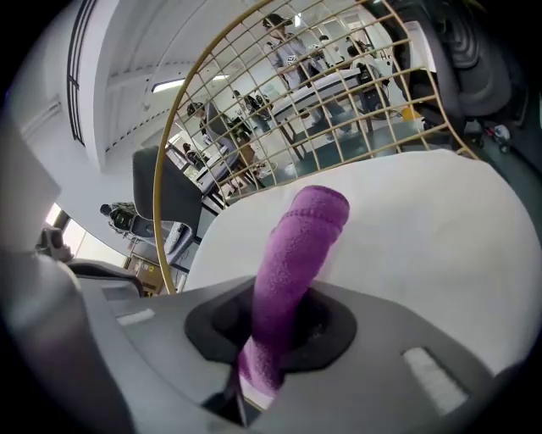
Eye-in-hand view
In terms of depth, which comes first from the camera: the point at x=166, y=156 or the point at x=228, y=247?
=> point at x=228, y=247
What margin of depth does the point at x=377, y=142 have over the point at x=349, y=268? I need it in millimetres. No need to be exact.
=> 575
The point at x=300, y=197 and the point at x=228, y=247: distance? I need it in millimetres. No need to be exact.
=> 141
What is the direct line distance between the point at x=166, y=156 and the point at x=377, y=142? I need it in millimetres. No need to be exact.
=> 1299
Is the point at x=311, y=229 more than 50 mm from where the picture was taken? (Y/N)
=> Y
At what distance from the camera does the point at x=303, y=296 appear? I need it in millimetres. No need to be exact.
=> 74
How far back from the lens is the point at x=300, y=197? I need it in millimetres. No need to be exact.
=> 88
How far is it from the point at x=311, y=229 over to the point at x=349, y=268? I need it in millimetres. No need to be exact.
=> 59
